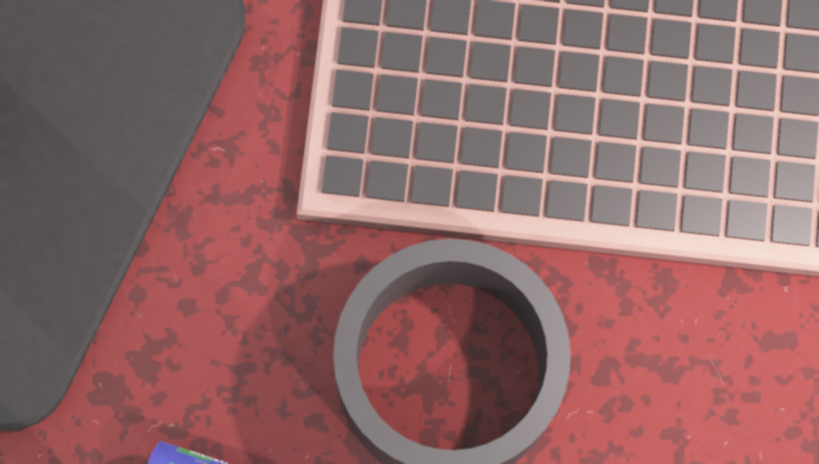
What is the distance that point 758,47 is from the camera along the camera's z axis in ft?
2.862

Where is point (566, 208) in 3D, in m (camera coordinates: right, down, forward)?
(0.066, -0.010, 0.856)

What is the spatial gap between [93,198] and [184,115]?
53 mm

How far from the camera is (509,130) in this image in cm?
86.6

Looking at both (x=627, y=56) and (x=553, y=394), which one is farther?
(x=627, y=56)

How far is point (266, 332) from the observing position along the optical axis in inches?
33.86

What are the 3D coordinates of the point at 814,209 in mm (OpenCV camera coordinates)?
(171, -10, 860)

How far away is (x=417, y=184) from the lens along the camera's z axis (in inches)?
33.75

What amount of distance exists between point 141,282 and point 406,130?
12.9 centimetres

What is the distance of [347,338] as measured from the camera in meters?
0.811

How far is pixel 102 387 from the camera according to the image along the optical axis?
0.854 m

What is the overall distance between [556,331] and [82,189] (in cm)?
21.1

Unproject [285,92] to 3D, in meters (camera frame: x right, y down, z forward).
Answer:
(-0.054, -0.060, 0.883)

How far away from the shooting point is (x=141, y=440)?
850 mm

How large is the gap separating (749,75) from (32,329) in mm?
321

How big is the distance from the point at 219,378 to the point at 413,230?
103mm

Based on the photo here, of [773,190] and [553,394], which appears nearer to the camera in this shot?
[553,394]

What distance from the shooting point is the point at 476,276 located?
2.762ft

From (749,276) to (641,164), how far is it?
67 mm

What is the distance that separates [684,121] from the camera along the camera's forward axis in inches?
34.17
